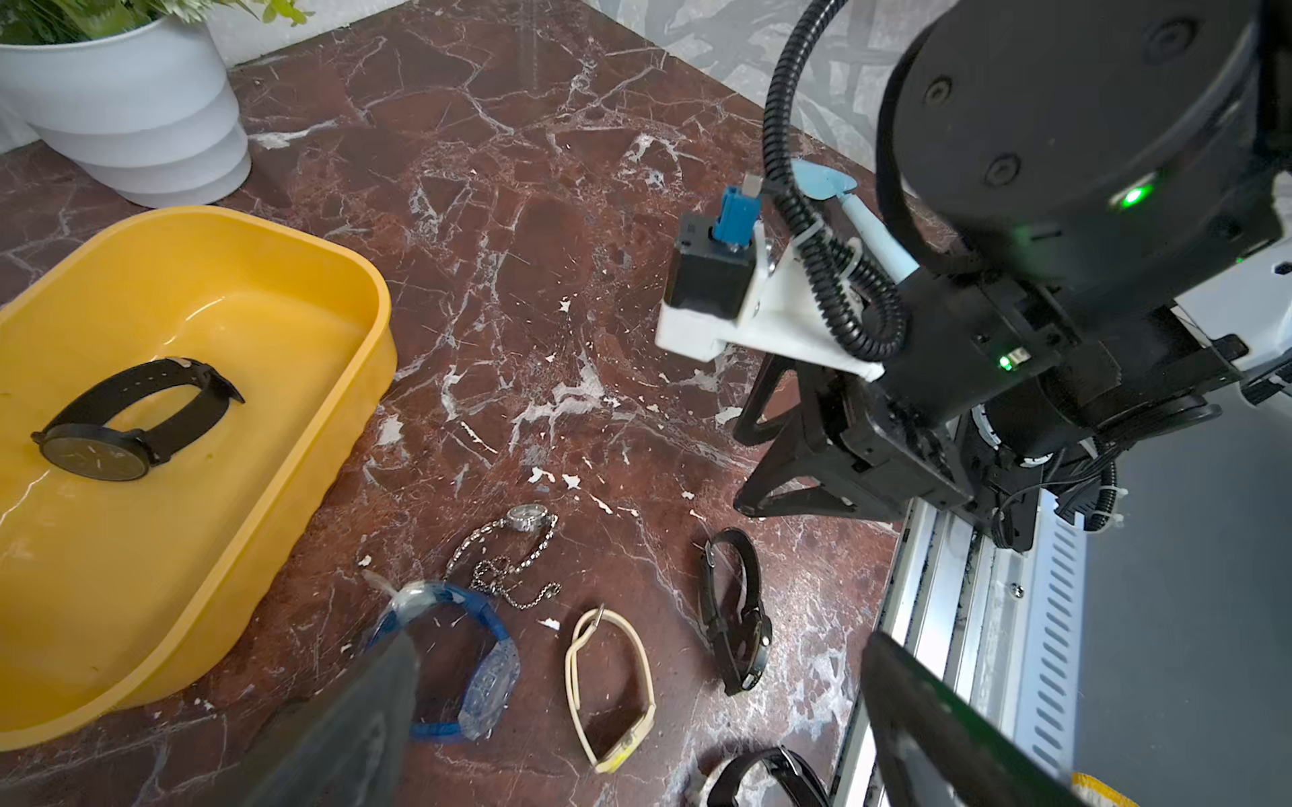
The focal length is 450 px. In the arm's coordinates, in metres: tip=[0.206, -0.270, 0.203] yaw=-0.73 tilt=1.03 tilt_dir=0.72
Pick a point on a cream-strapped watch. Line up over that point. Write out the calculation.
Cream-strapped watch: pixel (616, 687)
Going straight down, the gripper lands at: (579, 681)
Offset right in the picture ~ 0.022 m
Offset up in the picture ~ -0.003 m
Picture right, in the arm's axes = (cos(yaw), sin(yaw)) = (cos(-0.73), sin(-0.73)) = (0.745, -0.667)
Picture up, in the arm's axes = (-sin(yaw), cos(yaw)) = (0.667, 0.745)
Move = offset right * picture right + offset up * picture up = 0.022 * (0.745, -0.667) + (-0.003) * (0.667, 0.745) = (0.014, -0.017) m
Target = tip + move = (0.206, -0.270) + (0.014, -0.017) = (0.220, -0.287) m
Length of the move = sqrt(0.014**2 + (-0.017)**2) = 0.022 m
Lined up before moving (within 0.02 m)? 0.022 >= 0.02, so no
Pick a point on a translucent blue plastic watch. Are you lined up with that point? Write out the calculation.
Translucent blue plastic watch: pixel (488, 678)
Going straight down, the gripper lands at: (579, 681)
Offset right in the picture ~ -0.046 m
Offset up in the picture ~ 0.000 m
Picture right, in the arm's axes = (cos(yaw), sin(yaw)) = (cos(-0.73), sin(-0.73)) = (0.745, -0.667)
Picture up, in the arm's axes = (-sin(yaw), cos(yaw)) = (0.667, 0.745)
Move = offset right * picture right + offset up * picture up = -0.046 * (0.745, -0.667) + 0.000 * (0.667, 0.745) = (-0.034, 0.031) m
Target = tip + move = (0.206, -0.270) + (-0.034, 0.031) = (0.172, -0.239) m
Length of the move = sqrt((-0.034)**2 + 0.031**2) = 0.046 m
Lined up (within 0.02 m)? 0.046 >= 0.02, so no
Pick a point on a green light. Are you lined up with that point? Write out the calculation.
Green light: pixel (1132, 198)
Going straight down, the gripper lands at: (579, 681)
Offset right in the picture ~ 0.082 m
Offset up in the picture ~ 0.070 m
Picture right, in the arm's axes = (cos(yaw), sin(yaw)) = (cos(-0.73), sin(-0.73)) = (0.745, -0.667)
Picture up, in the arm's axes = (-sin(yaw), cos(yaw)) = (0.667, 0.745)
Move = offset right * picture right + offset up * picture up = 0.082 * (0.745, -0.667) + 0.070 * (0.667, 0.745) = (0.108, -0.003) m
Target = tip + move = (0.206, -0.270) + (0.108, -0.003) = (0.314, -0.273) m
Length of the move = sqrt(0.108**2 + (-0.003)**2) = 0.108 m
Lined up (within 0.02 m)? 0.108 >= 0.02, so no
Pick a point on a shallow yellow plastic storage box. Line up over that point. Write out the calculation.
Shallow yellow plastic storage box: pixel (328, 448)
Going straight down, the gripper lands at: (579, 681)
Offset right in the picture ~ -0.148 m
Offset up in the picture ~ 0.102 m
Picture right, in the arm's axes = (cos(yaw), sin(yaw)) = (cos(-0.73), sin(-0.73)) = (0.745, -0.667)
Picture up, in the arm's axes = (-sin(yaw), cos(yaw)) = (0.667, 0.745)
Move = offset right * picture right + offset up * picture up = -0.148 * (0.745, -0.667) + 0.102 * (0.667, 0.745) = (-0.042, 0.175) m
Target = tip + move = (0.206, -0.270) + (-0.042, 0.175) = (0.164, -0.095) m
Length of the move = sqrt((-0.042)**2 + 0.175**2) = 0.180 m
Lined up before moving (within 0.02 m)? 0.180 >= 0.02, so no
